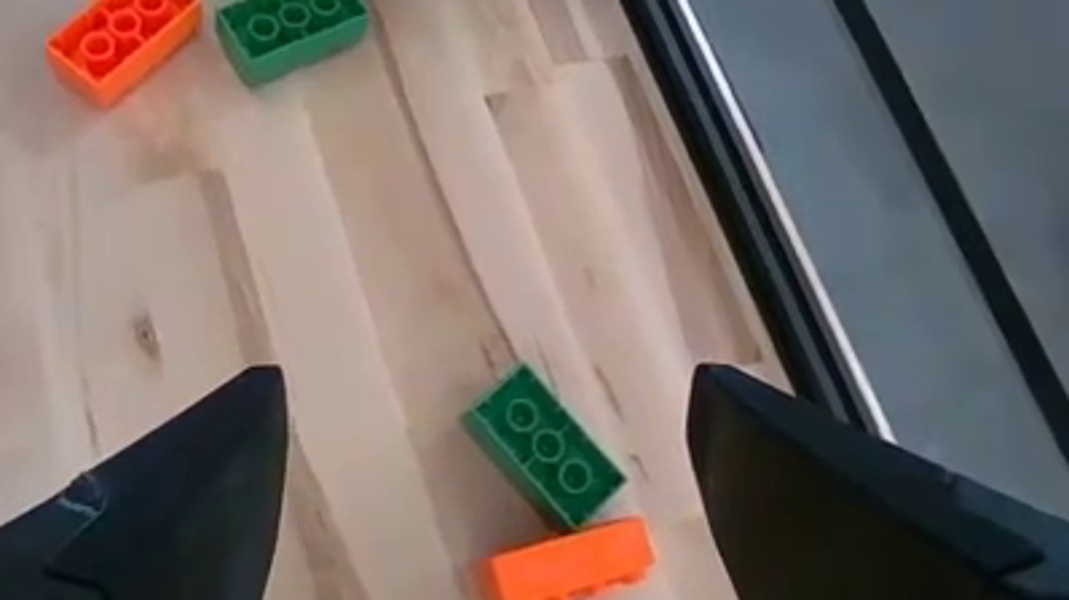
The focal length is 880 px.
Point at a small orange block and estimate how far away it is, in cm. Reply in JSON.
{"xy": [124, 36], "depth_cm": 37.5}
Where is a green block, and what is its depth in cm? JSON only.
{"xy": [298, 22], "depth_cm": 40.4}
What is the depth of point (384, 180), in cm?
40.3
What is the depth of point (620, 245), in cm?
41.8
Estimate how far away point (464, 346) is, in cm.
38.3
